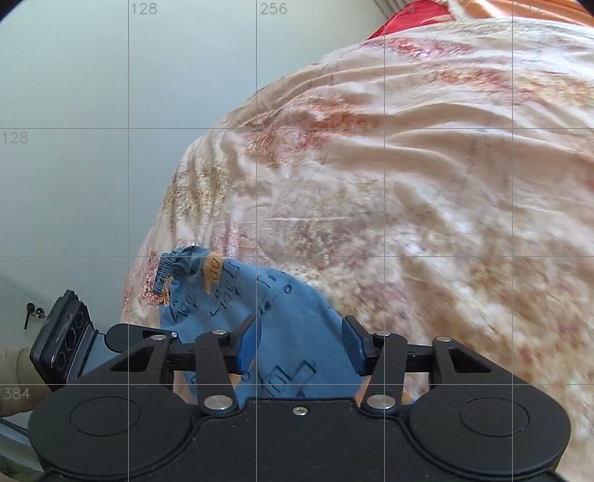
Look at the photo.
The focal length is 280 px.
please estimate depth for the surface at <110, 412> 4.4 centimeters
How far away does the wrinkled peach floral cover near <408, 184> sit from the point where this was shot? 24.7 centimeters
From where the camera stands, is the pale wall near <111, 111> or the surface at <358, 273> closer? the surface at <358, 273>
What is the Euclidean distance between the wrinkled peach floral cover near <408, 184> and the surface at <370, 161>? 6.7 centimeters
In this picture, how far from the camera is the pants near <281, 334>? 23.8 centimeters
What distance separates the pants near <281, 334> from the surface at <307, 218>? 14.4 centimeters
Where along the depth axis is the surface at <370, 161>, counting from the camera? 29.6 centimeters
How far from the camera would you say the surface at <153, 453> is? 3.8 centimeters
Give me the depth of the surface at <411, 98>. 29.9 centimeters
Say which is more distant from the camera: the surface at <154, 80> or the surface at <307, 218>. the surface at <154, 80>
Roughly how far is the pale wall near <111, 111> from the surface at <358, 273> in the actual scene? 144.1 centimeters
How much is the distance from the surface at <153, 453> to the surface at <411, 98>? 39.8 centimeters
